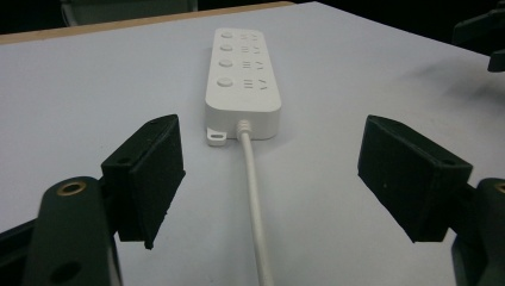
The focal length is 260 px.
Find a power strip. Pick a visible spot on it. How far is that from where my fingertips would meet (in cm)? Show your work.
Where the fingertips would meet: pixel (275, 147), depth ≈ 11.2 cm
Power strip: pixel (242, 98), depth ≈ 23.0 cm
Forward = object depth - fingertip depth = 23.0 - 11.2 = 11.8 cm
Right of the fingertips ≈ -1.9 cm
Down from the fingertips ≈ -4.2 cm
Straight-line distance = √(forward² + right² + down²) = √(11.8² + (-1.9)² + (-4.2)²) = 12.7 cm
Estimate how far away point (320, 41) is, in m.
0.45
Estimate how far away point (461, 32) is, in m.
0.32
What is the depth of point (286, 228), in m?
0.17
